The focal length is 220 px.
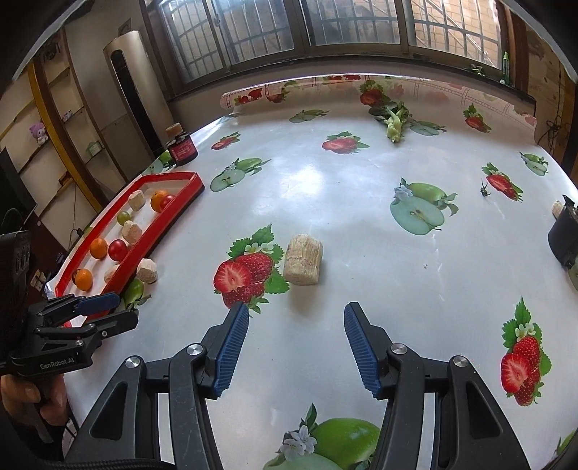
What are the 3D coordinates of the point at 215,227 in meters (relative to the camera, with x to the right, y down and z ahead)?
(-0.093, -0.025, 0.247)

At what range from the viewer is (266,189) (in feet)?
0.895

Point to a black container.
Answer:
(563, 238)

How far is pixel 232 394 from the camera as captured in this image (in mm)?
130

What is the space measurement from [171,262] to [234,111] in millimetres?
539

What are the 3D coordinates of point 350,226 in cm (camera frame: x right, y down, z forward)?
(5.4, -2.2, 20.8)

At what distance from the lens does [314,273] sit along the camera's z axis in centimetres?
16.6

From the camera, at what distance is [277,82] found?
1.426 ft

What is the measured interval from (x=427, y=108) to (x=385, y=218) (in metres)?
0.399

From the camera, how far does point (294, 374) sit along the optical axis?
5.30 inches

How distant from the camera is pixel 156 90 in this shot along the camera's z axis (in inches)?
49.50

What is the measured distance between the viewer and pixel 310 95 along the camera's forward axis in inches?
17.86

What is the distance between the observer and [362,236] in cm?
19.7

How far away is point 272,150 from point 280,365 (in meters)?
0.321

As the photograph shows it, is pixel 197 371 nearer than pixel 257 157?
Yes

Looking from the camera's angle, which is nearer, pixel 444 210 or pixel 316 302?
pixel 316 302

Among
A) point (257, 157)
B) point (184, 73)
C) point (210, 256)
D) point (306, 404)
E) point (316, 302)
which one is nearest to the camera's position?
point (306, 404)

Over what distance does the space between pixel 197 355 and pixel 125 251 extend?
0.269 m

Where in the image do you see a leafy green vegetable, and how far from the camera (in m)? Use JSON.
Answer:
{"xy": [395, 120], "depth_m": 0.299}
